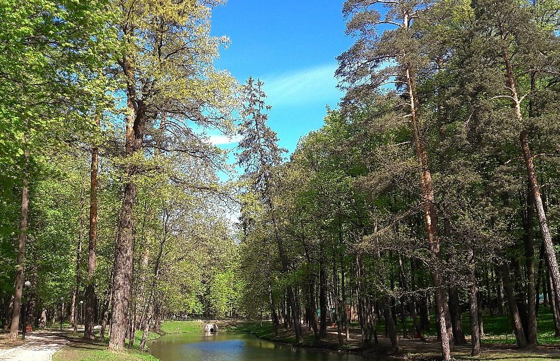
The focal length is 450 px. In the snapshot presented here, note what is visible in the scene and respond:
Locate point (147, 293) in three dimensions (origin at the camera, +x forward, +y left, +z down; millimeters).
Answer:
(29729, 8669, 7437)

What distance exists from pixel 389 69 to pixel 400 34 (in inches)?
73.0

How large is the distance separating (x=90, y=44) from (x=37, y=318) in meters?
48.8

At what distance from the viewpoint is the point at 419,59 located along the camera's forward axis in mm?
22537

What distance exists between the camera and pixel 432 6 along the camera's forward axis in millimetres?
23608

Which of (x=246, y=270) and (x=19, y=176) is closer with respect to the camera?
(x=19, y=176)

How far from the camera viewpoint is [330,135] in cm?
3450

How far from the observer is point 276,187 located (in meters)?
37.5

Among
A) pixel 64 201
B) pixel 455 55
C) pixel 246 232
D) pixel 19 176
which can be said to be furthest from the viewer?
pixel 246 232

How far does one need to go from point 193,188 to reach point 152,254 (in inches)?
572

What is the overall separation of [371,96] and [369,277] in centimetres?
1049

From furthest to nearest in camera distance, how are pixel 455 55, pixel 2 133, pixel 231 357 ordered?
pixel 231 357 → pixel 455 55 → pixel 2 133

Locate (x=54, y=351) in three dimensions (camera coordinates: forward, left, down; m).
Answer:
(19.86, 9.82, 7.45)

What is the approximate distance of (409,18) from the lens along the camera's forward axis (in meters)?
24.2

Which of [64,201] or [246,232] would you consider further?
[246,232]

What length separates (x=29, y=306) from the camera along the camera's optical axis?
41.6 m

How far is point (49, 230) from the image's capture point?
111 ft

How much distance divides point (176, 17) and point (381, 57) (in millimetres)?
10606

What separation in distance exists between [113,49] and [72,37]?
1.22 meters

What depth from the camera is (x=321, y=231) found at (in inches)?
1264

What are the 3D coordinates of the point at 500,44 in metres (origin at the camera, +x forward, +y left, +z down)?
(20.86, -10.43, -6.45)

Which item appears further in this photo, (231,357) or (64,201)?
(64,201)

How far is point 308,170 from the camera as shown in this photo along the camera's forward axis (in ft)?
114
